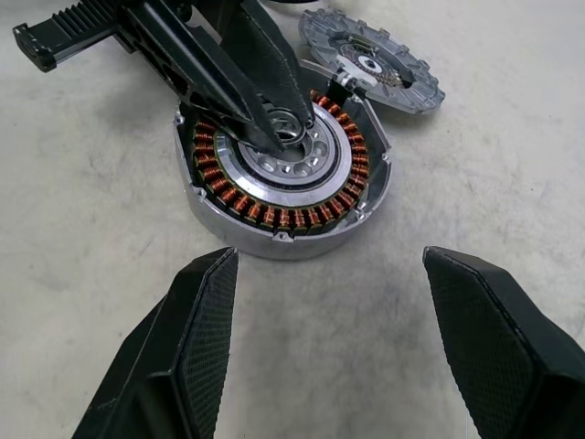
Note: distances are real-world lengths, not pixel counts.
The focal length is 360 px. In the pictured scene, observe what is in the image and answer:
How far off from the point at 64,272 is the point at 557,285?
0.699 feet

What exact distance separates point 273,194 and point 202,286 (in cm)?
6.4

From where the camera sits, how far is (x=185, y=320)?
66mm

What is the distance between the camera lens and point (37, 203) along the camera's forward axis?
13.5cm

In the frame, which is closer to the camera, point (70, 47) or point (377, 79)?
point (70, 47)

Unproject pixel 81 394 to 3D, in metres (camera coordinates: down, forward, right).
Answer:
(0.054, 0.111, -0.064)

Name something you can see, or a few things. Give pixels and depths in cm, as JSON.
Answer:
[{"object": "round motor housing", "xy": [283, 197], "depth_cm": 13.4}, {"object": "lid", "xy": [370, 60], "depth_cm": 19.4}]

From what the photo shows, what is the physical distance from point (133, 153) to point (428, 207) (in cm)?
13.7

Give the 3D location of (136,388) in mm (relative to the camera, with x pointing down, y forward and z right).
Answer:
(26, 55, -23)

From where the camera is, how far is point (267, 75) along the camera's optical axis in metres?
0.147

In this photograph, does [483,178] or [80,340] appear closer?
[80,340]

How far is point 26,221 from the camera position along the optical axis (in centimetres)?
13.1

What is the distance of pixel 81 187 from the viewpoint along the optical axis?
142 millimetres

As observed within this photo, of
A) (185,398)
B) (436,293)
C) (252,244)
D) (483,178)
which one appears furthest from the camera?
(483,178)

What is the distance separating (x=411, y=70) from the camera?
0.651 feet

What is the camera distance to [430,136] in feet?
0.640

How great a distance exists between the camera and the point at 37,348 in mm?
114

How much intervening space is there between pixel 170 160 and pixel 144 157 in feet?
0.035
